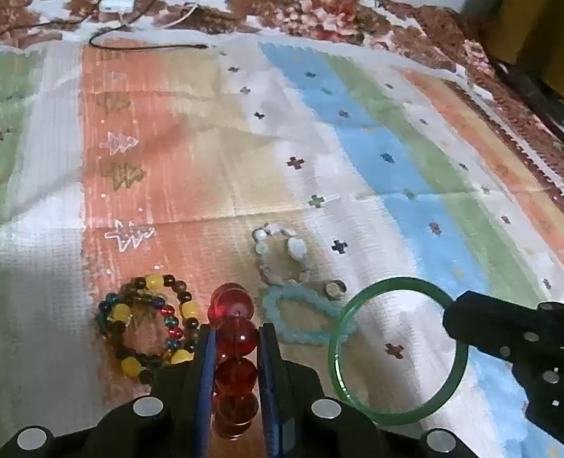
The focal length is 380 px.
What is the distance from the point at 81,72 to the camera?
1.435 feet

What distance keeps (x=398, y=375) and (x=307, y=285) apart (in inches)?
4.40

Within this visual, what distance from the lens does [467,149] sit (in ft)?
2.069

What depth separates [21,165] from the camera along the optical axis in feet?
1.025

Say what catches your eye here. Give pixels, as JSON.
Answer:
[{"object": "multicolour bead bracelet", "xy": [147, 327]}, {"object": "pale shell bracelet", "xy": [282, 251]}, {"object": "light blue bead bracelet", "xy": [300, 316]}, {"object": "red bead bracelet", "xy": [234, 362]}]

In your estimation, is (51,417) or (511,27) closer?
(51,417)

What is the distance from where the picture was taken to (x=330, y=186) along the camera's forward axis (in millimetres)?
419

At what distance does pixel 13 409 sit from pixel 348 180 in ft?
1.309

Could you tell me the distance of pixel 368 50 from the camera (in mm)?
803

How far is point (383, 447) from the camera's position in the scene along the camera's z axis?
6.4cm

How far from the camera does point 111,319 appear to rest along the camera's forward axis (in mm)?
246

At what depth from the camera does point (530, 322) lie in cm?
13.8

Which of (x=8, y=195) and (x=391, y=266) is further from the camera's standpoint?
(x=391, y=266)

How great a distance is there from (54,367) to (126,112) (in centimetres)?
31.0

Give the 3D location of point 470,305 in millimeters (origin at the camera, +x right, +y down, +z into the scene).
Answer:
(91, 35, 162)

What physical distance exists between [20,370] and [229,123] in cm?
36.1

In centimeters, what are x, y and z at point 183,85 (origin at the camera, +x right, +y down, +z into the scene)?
(-13.2, -20.1, 48.3)

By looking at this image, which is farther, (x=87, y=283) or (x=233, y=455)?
(x=87, y=283)
